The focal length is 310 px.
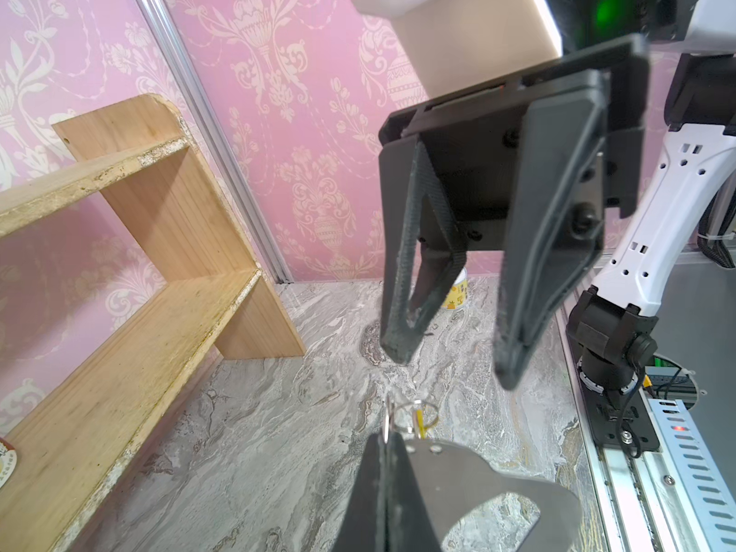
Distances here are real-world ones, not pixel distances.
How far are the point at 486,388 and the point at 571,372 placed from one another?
0.434 feet

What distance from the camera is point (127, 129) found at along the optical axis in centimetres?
44.3

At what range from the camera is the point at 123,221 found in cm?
54.0

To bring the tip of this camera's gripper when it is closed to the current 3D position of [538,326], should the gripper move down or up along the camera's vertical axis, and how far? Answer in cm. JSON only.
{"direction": "up", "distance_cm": 3.4}

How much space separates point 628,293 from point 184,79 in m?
0.88

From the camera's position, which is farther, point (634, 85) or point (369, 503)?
point (634, 85)

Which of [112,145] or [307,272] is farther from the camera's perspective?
[307,272]

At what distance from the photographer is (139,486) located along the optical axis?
1.786 ft

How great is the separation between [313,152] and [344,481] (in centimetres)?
61.7

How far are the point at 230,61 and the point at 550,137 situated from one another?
2.526ft

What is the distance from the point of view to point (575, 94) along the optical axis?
0.09m

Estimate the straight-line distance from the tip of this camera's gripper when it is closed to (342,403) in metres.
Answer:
0.49

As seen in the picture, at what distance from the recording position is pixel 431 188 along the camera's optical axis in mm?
129

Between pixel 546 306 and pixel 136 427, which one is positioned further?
pixel 136 427

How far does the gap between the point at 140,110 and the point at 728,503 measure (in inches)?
32.30

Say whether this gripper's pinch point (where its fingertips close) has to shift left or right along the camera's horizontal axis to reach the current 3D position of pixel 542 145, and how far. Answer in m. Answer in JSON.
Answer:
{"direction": "right", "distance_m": 0.047}

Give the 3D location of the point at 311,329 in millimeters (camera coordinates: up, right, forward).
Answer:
(-114, -128, 729)

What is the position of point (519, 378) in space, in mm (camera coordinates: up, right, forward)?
(-27, 43, 86)

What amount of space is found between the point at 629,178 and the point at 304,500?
0.51 meters

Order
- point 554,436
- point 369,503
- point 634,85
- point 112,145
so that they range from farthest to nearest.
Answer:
point 112,145
point 554,436
point 634,85
point 369,503

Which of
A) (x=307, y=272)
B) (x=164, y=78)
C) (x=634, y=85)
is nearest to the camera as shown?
(x=634, y=85)

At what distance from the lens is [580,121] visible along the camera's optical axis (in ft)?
0.28

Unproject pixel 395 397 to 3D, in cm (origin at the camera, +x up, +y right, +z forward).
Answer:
(-19.3, 4.9, 53.2)

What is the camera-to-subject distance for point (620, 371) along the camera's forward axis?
0.39 metres

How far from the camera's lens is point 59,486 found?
31.5 centimetres

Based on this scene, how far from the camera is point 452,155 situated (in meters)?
0.12

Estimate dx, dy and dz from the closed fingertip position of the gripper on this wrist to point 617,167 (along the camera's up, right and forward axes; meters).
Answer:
(0.088, 0.090, 0.017)
